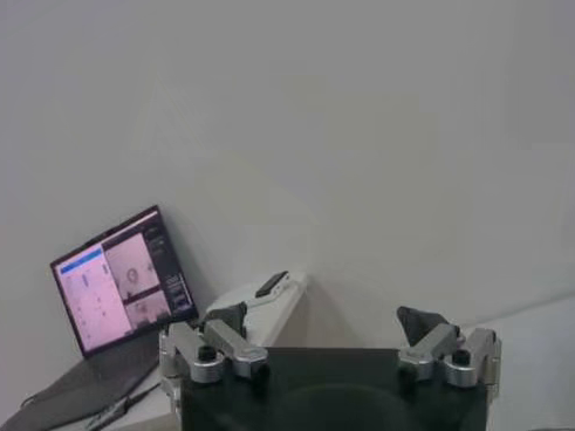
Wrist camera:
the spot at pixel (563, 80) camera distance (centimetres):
55.2
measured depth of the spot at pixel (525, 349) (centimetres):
54.3
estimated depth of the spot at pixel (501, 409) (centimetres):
47.2
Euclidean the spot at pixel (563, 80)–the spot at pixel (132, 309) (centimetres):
93.1
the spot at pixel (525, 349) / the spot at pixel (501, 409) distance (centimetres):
11.6
